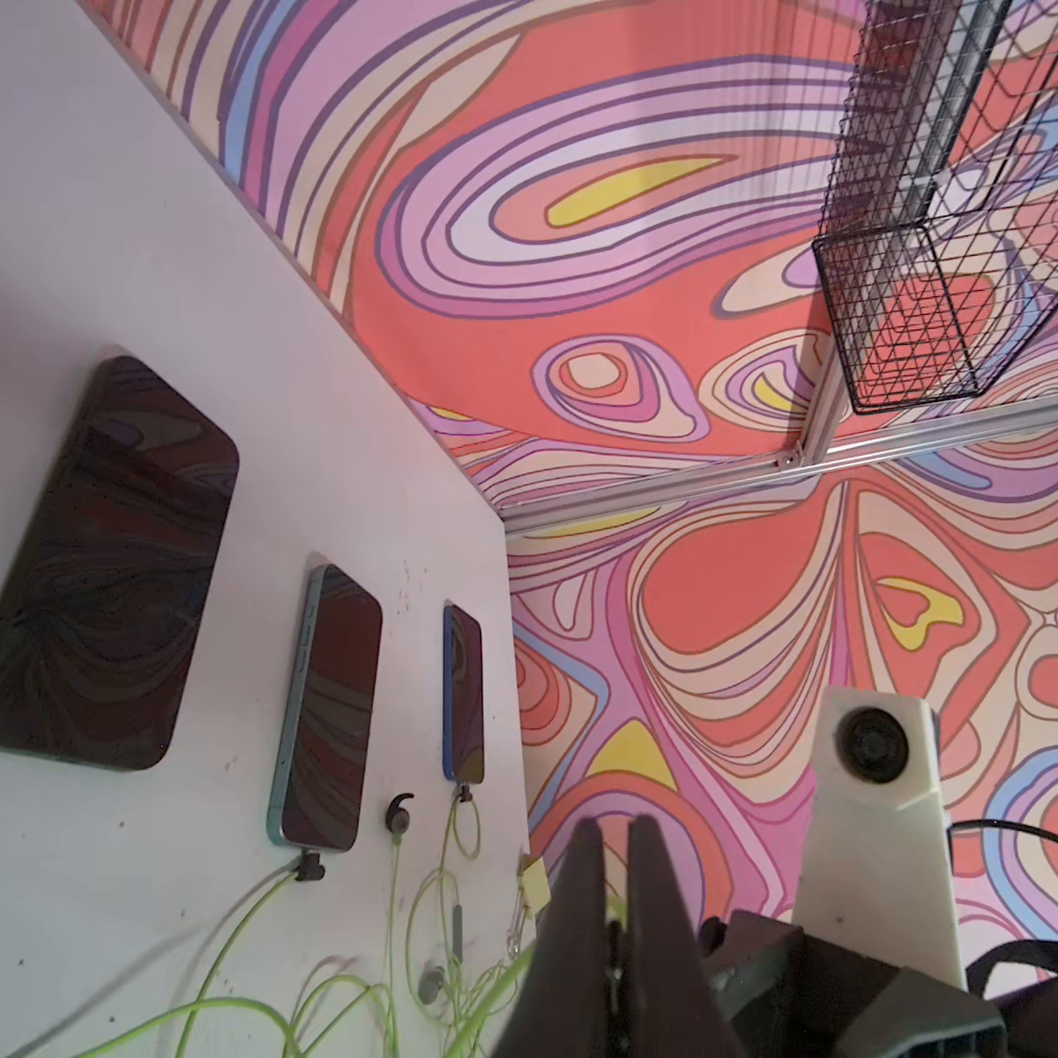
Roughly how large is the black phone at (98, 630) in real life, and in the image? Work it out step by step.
True size ≈ 14.8 cm
Opposite edges: (49, 757), (189, 403)
Size in the image = √((189 - 49)² + (757 - 403)²) = 381 px
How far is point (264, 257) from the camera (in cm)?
37.4
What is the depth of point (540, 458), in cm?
76.6
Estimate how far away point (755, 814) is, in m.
0.709
